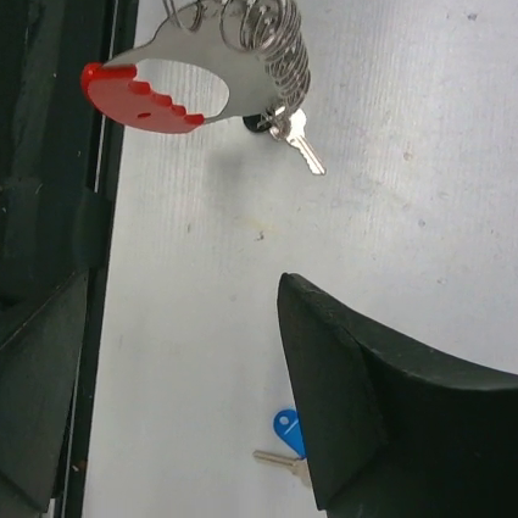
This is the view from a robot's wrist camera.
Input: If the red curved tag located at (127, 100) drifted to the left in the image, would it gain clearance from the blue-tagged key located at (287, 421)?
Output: yes
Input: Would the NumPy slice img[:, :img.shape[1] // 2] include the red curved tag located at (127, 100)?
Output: yes
